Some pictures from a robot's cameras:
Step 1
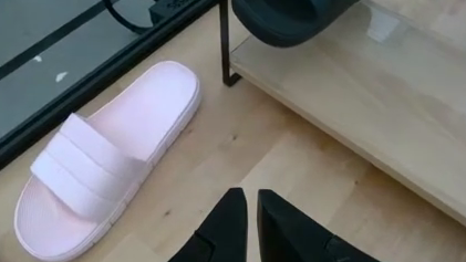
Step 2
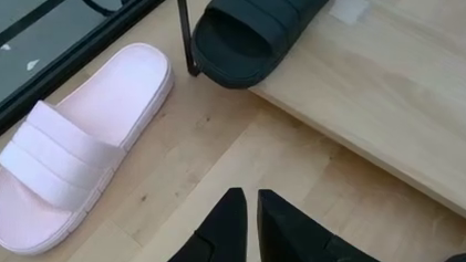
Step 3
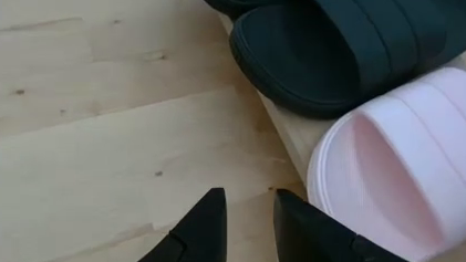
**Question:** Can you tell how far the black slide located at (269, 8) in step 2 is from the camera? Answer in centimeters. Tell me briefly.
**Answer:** 35.2 cm.

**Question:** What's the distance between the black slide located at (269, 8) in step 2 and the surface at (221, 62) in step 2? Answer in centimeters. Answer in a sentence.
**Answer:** It comes to 7.0 cm.

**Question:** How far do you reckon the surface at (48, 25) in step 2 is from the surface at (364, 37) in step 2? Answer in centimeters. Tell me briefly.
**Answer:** Around 161.0 cm.

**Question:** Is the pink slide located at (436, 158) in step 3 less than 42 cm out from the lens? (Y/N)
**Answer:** Y

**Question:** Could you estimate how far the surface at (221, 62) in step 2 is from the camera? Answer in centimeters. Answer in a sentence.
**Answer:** It's about 35.0 cm away.

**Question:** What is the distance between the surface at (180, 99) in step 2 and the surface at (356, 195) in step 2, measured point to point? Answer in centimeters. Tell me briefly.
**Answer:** Close to 21.5 cm.

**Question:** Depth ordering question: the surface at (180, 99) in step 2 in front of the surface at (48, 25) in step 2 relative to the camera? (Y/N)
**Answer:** Y

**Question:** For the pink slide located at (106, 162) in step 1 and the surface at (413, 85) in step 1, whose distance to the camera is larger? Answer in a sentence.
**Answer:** That's the surface at (413, 85) in step 1.

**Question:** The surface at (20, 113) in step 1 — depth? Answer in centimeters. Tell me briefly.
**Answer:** Maybe 144.6 cm.

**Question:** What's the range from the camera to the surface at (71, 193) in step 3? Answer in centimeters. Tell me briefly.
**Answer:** Around 23.3 cm.

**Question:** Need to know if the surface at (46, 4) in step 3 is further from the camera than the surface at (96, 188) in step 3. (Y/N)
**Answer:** Y

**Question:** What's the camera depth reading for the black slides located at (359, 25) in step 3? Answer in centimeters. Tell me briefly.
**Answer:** Depth: 22.8 cm.

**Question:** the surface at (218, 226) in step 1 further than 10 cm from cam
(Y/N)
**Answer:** N

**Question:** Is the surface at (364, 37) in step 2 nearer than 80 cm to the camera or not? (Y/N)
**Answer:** Y

